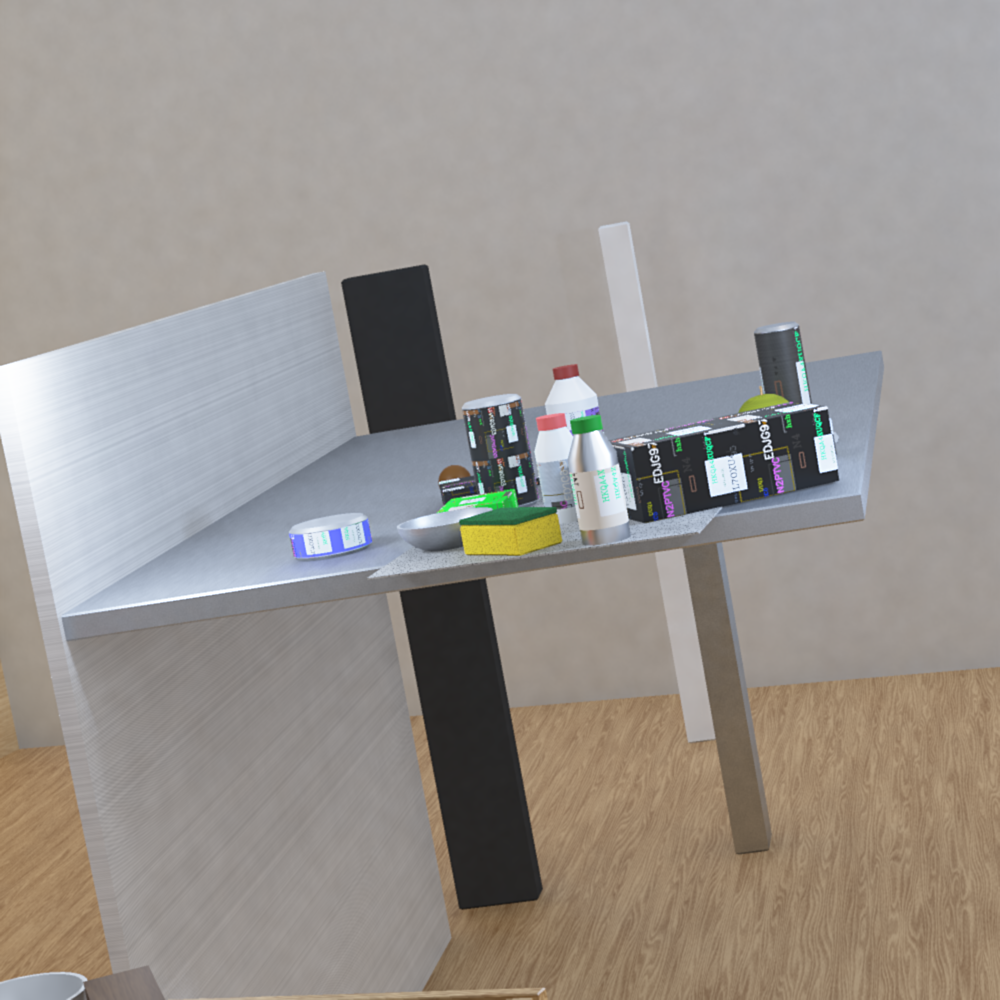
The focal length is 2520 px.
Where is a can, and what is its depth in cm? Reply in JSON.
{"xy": [330, 537], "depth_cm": 264.6}
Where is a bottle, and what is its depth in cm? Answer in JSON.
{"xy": [596, 484], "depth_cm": 239.4}
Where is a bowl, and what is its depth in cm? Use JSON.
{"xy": [437, 529], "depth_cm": 251.9}
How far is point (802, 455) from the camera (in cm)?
252.0
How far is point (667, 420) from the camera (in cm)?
337.5
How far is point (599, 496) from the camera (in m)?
2.395
